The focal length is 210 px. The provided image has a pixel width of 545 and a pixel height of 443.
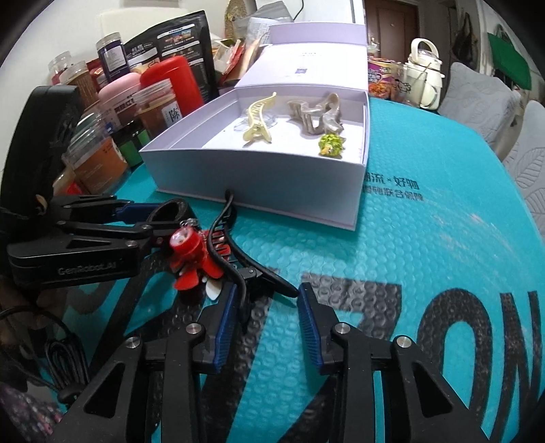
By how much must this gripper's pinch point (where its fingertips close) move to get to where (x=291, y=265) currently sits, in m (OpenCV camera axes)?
(0.015, -0.014, 0.013)

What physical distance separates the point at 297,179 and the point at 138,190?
0.729 ft

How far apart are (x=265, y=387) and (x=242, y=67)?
0.515 m

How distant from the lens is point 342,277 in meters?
0.131

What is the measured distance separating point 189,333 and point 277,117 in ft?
1.087

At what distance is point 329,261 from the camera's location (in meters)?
0.140

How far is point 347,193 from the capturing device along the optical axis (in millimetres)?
131

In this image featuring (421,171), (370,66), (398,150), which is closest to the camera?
(421,171)

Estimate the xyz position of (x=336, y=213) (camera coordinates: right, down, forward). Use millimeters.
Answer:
(50, -14, 148)

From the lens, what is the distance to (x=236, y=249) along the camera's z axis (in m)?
0.137

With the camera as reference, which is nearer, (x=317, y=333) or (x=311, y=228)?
(x=317, y=333)

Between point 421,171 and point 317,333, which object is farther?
point 421,171

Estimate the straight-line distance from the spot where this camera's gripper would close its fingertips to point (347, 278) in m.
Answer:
0.052

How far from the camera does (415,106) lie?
315 millimetres

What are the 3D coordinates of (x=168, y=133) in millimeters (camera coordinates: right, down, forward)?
(-121, -121, 215)

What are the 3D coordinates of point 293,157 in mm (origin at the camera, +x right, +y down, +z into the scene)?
(16, -48, 127)

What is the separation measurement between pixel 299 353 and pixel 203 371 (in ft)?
0.204

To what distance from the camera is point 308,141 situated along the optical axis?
243 mm

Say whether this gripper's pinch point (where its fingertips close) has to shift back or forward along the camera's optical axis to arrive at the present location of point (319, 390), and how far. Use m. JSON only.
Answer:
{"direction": "back", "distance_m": 0.040}

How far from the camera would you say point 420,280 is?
117 millimetres

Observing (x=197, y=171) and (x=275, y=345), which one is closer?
(x=275, y=345)

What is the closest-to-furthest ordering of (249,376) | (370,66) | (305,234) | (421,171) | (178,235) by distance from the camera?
(249,376), (178,235), (305,234), (421,171), (370,66)

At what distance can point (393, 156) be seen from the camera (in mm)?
207

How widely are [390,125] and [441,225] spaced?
0.654 ft

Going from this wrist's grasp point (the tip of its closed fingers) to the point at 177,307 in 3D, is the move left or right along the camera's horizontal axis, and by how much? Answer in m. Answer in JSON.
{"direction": "left", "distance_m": 0.065}

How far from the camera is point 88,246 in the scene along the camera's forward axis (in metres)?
0.080

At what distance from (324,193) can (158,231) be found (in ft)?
0.386
